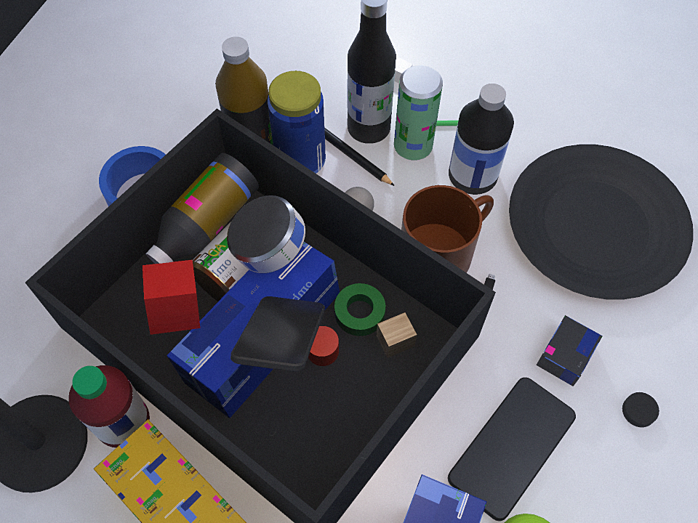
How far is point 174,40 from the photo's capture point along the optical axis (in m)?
1.161

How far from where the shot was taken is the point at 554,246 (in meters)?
0.991

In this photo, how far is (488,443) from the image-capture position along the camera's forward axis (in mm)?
867

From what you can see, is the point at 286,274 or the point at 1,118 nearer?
the point at 286,274

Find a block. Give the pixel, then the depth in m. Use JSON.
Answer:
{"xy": [396, 335], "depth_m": 0.896}

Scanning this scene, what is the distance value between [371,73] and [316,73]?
200 millimetres

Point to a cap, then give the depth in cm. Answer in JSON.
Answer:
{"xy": [640, 410], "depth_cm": 88.2}

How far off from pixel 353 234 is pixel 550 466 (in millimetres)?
344

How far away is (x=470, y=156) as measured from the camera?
3.170 ft

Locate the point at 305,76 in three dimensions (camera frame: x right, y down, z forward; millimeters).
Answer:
(-52, -222, 943)

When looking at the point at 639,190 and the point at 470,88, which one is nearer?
the point at 639,190

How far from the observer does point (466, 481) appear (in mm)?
847

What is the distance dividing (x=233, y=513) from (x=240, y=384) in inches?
5.56

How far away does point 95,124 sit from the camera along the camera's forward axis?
3.564 ft

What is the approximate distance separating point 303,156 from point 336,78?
18.8 centimetres

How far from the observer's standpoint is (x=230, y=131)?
949mm

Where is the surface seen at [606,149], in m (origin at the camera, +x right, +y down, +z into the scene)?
(0.342, -0.148, 1.045)

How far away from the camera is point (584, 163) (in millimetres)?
1043

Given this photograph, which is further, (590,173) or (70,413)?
(590,173)
